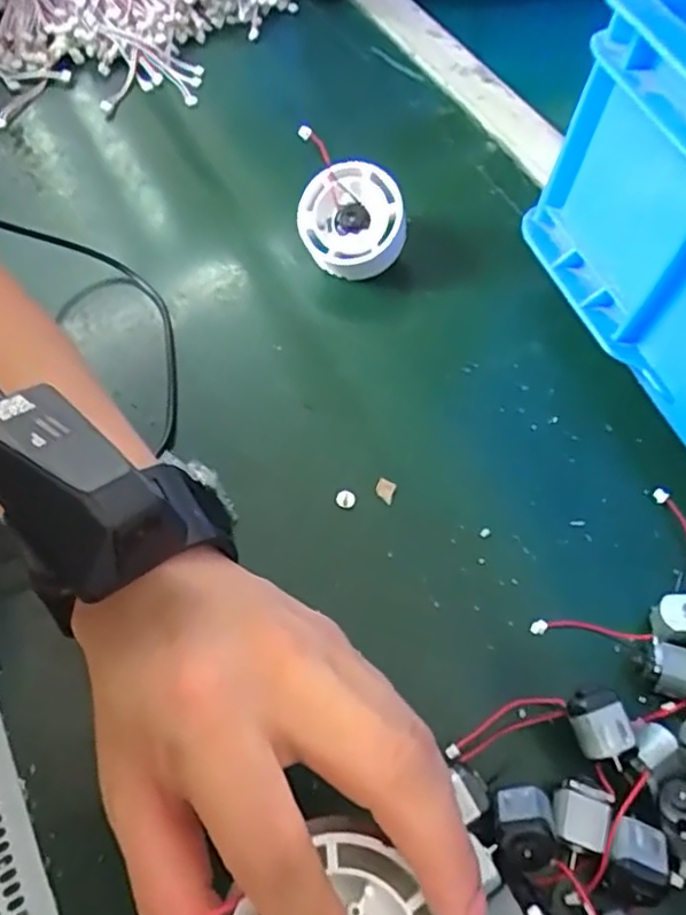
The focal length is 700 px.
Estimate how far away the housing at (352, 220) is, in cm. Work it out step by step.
Edges: (352, 160), (352, 281)
Real span ≈ 6.5 cm
Span in pixels = 281 - 160 = 121 px
Depth = focal length · real span / span in pixels = 700 · 6.5 / 121 = 37.6 cm
